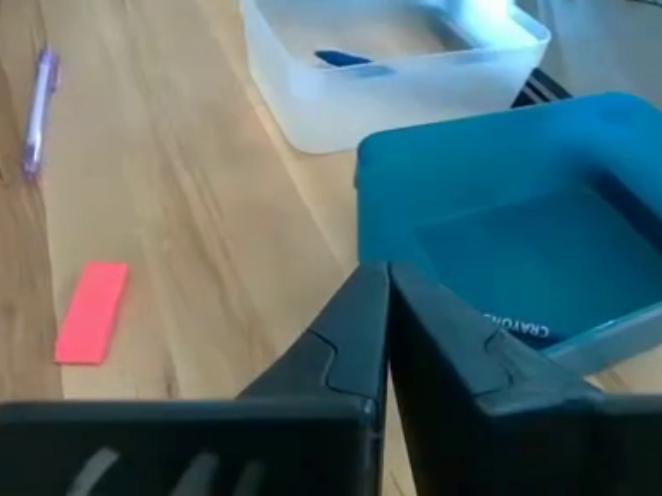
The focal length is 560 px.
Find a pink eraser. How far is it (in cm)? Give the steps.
Location: (92, 313)
Edge pixels: (69, 307), (114, 319)
Size in pixels = √((114 − 69)² + (319 − 307)²) = 47 px
True size ≈ 2.2 cm
Depth = focal length × true size ÷ size in pixels = 560 × 2.2 ÷ 47 = 26.2 cm
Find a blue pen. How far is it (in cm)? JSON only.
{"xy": [45, 83], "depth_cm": 36.6}
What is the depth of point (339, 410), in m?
0.035
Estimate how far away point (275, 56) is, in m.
0.328
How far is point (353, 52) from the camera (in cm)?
43.4
